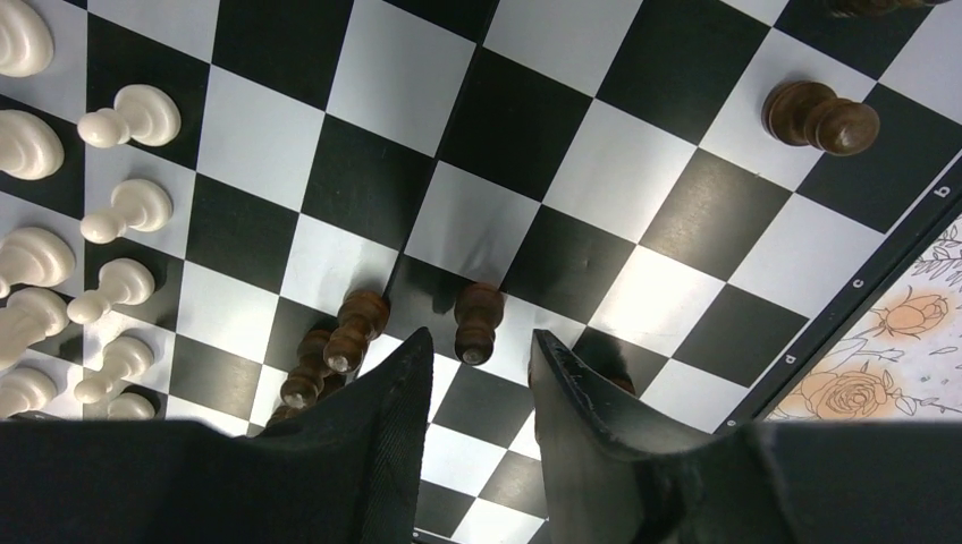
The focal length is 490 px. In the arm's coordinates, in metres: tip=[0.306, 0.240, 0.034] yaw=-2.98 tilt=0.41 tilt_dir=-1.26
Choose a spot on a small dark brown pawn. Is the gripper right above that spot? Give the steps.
Small dark brown pawn: pixel (479, 306)
Going straight down, the gripper lands at: (482, 337)
Gap right in the image ≈ -0.001 m
Gap up in the image ≈ 0.008 m
Image right, in the arm's axes = (cos(yaw), sin(yaw)) = (cos(-2.98), sin(-2.98)) = (-0.987, -0.161)
Image up, in the arm's axes = (-sin(yaw), cos(yaw)) = (0.161, -0.987)
Move = gap right × image right + gap up × image up = -0.001 × (-0.987, -0.161) + 0.008 × (0.161, -0.987) = (0.002, -0.008) m
Goal = tip + move = (0.306, 0.240) + (0.002, -0.008) = (0.308, 0.232) m
Length of the move = √(0.002² + (-0.008)²) = 0.008 m
Lined up (within 0.02 m)? 0.008 < 0.02, so yes
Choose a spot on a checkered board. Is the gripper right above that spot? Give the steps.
Checkered board: pixel (429, 146)
Going straight down, the gripper lands at: (482, 337)
Gap right in the image ≈ -0.014 m
Gap up in the image ≈ 0.055 m
Image right, in the arm's axes = (cos(yaw), sin(yaw)) = (cos(-2.98), sin(-2.98)) = (-0.987, -0.161)
Image up, in the arm's axes = (-sin(yaw), cos(yaw)) = (0.161, -0.987)
Move = gap right × image right + gap up × image up = -0.014 × (-0.987, -0.161) + 0.055 × (0.161, -0.987) = (0.023, -0.052) m
Goal = tip + move = (0.306, 0.240) + (0.023, -0.052) = (0.329, 0.188) m
Length of the move = √(0.023² + (-0.052)²) = 0.057 m
Lined up (within 0.02 m)? 0.057 ≥ 0.02, so no
